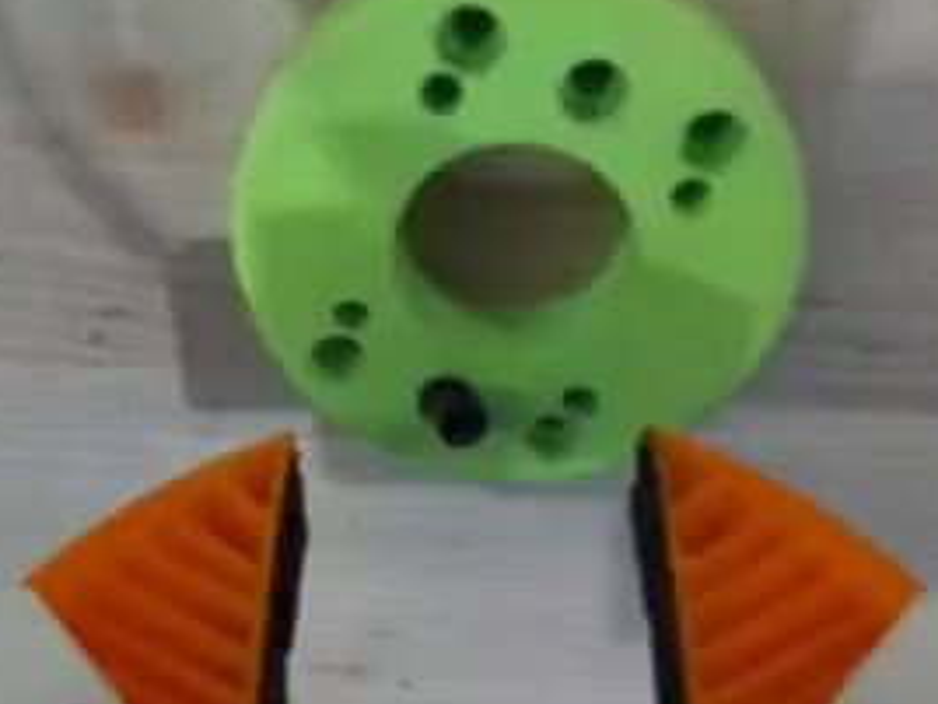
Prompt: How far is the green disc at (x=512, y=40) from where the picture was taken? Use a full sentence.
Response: The estimated depth of the green disc at (x=512, y=40) from the camera is 181 millimeters.

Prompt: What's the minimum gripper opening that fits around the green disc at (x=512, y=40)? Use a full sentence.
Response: From the image, the width of the green disc at (x=512, y=40) is estimated at 88 millimeters.

